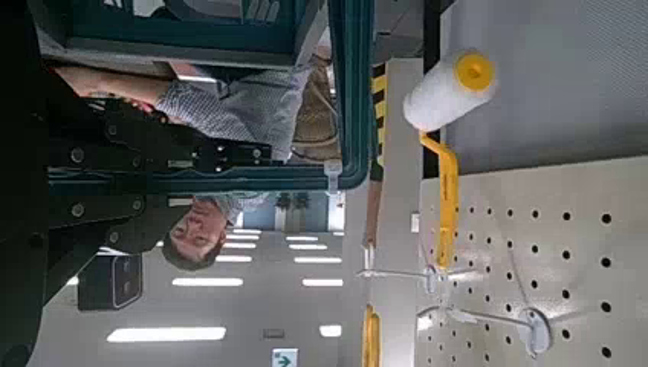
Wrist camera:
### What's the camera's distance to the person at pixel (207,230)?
1.143 metres.

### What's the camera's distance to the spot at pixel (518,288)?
0.290 metres.

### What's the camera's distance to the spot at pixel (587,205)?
0.233 metres.

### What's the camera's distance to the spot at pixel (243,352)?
3.275 metres.

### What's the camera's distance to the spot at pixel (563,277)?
0.248 metres.

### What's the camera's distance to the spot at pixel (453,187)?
0.255 metres.

